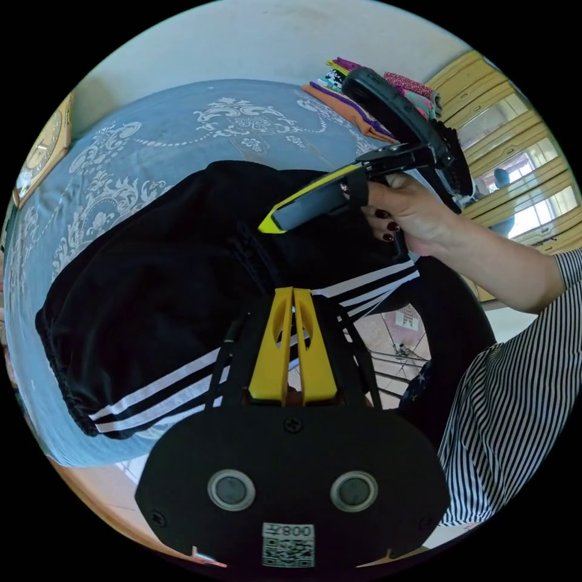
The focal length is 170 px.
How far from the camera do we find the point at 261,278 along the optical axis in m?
0.329

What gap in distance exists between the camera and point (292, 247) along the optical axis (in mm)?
352

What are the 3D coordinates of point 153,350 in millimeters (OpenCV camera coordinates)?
(-248, 94, 231)

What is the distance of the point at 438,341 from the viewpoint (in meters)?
0.550

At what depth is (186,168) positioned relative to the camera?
338 millimetres

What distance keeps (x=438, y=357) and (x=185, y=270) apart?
0.899 m

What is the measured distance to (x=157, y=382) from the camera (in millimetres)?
215

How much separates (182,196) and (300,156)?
0.431 meters

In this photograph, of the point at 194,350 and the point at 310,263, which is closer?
the point at 194,350

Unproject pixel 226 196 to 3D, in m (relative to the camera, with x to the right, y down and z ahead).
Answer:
(-0.149, -0.225, 0.325)

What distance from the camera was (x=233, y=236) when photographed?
1.069 ft

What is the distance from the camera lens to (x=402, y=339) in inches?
70.24

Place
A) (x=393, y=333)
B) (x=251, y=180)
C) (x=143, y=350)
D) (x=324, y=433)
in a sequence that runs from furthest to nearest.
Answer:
(x=393, y=333)
(x=251, y=180)
(x=143, y=350)
(x=324, y=433)

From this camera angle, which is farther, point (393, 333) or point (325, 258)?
point (393, 333)

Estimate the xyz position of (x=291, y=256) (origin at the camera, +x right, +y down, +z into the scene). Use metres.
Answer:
(-0.002, -0.084, 0.350)

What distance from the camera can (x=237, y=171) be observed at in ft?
1.121

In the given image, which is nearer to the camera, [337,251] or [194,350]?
[194,350]

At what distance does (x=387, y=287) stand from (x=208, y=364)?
467 mm

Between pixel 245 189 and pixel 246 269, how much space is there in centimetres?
19.9

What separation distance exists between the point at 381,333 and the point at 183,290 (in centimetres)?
183.0

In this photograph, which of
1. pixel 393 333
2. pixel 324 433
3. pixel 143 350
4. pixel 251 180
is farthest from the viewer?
pixel 393 333

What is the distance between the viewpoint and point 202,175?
0.307 metres

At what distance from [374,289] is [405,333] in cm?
190.5
